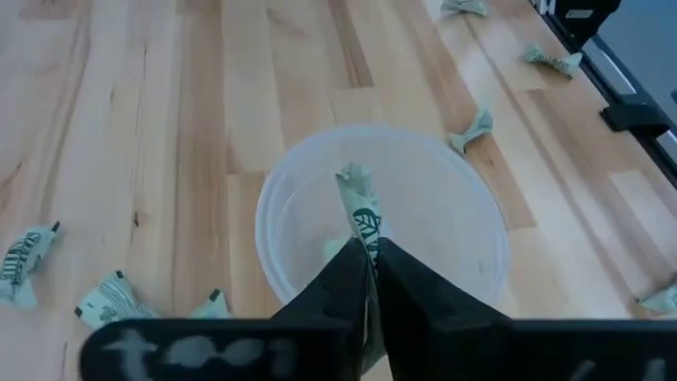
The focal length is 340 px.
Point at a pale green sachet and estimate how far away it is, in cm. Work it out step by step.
Position in the image: (565, 64)
Endpoints: (526, 48), (577, 65)
Span in the image = √((577 − 526)² + (65 − 48)²) = 54 px
Physical span ≈ 5.3 cm
Distance from the camera = focal length × physical span ÷ span in the image = 340 × 5.3 ÷ 54 = 33.4 cm
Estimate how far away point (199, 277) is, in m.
0.208
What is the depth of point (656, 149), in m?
0.308
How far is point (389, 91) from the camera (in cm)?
30.9
